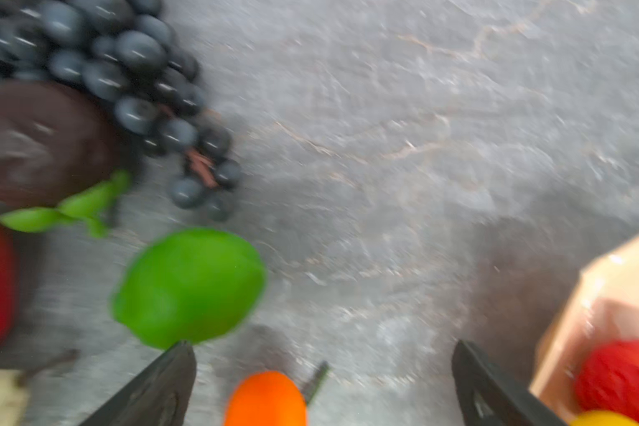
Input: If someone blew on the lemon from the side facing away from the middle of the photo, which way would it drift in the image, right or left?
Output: Left
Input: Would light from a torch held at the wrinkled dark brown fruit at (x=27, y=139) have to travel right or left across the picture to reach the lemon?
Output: Right
